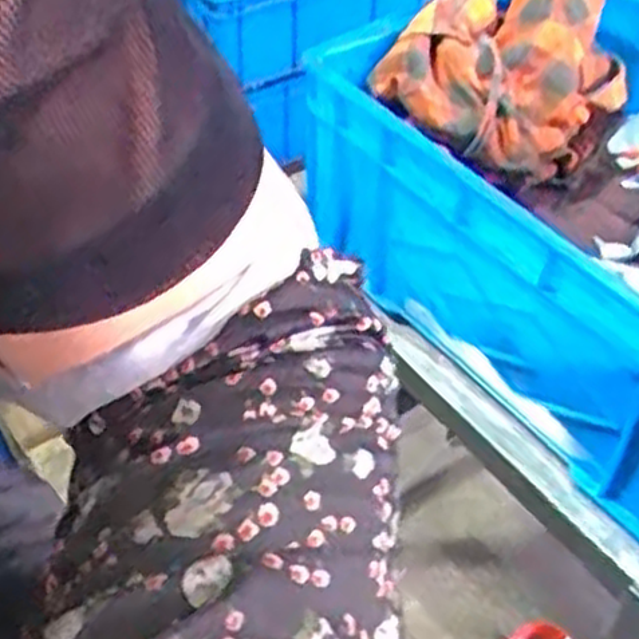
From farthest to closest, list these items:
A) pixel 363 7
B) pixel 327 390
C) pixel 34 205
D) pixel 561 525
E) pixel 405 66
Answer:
1. pixel 363 7
2. pixel 405 66
3. pixel 561 525
4. pixel 327 390
5. pixel 34 205

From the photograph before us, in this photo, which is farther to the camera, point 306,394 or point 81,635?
point 306,394

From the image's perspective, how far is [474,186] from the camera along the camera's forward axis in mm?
572

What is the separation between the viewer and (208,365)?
24.9 centimetres

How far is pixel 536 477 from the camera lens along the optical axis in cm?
62.5

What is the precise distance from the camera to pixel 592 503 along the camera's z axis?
604 mm

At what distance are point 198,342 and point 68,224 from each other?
0.05 m

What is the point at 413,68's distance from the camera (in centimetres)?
68.5

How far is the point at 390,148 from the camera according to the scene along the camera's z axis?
638 millimetres

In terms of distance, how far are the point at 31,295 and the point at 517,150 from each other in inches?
20.88

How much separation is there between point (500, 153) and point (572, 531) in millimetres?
277

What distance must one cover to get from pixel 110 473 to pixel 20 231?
63 mm

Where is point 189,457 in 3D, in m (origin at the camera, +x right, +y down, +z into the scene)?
(-0.031, 0.033, 0.226)

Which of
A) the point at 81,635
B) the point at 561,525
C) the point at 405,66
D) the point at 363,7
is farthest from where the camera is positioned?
the point at 363,7

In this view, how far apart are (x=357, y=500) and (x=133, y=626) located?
0.07 meters

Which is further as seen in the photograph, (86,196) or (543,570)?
(543,570)

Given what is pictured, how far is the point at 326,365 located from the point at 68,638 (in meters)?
0.10

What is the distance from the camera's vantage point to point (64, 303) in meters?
0.23

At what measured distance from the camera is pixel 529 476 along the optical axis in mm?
627

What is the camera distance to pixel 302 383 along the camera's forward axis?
24.4 centimetres

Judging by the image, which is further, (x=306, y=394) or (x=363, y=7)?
(x=363, y=7)

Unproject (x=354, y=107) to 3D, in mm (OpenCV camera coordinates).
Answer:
(25, -150, 663)

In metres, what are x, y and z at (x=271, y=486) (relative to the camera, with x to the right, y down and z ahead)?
(-0.011, 0.040, 0.220)
